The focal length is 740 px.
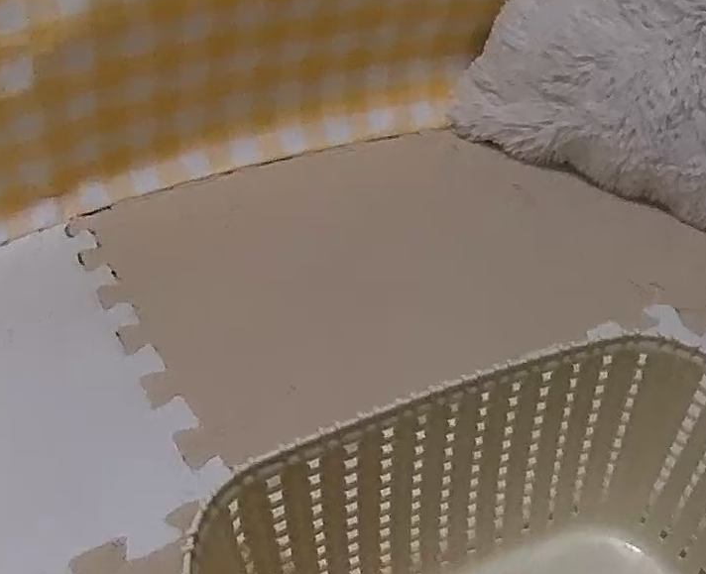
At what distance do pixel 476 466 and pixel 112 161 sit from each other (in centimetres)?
36.9

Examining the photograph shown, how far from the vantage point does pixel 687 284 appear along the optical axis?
0.444 metres

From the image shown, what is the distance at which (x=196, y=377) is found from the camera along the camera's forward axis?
0.366 m

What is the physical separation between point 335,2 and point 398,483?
1.274ft

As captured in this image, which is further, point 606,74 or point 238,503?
point 606,74

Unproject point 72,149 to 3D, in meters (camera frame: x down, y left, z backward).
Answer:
(-0.102, 0.188, -0.474)

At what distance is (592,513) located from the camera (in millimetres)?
276

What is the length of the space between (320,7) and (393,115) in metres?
0.129

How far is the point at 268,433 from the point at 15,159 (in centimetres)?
27.2

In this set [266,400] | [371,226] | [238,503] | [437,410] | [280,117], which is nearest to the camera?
[238,503]

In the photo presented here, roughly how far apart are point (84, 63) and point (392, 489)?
348 millimetres

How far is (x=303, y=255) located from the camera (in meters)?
0.455

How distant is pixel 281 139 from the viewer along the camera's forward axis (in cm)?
56.7

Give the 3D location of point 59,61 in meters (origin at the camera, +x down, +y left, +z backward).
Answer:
(-0.149, 0.181, -0.424)

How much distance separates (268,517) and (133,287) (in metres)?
0.263

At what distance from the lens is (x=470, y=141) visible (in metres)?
0.602

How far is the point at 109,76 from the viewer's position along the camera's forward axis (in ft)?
1.485

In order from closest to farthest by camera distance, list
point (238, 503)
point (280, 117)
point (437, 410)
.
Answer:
point (238, 503) → point (437, 410) → point (280, 117)

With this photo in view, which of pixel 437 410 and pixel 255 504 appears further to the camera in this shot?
pixel 437 410

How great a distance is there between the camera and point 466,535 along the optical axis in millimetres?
255

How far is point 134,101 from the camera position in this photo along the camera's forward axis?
0.478m

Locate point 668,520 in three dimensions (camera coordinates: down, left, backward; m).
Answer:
(0.088, -0.123, -0.259)

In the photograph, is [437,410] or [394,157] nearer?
[437,410]
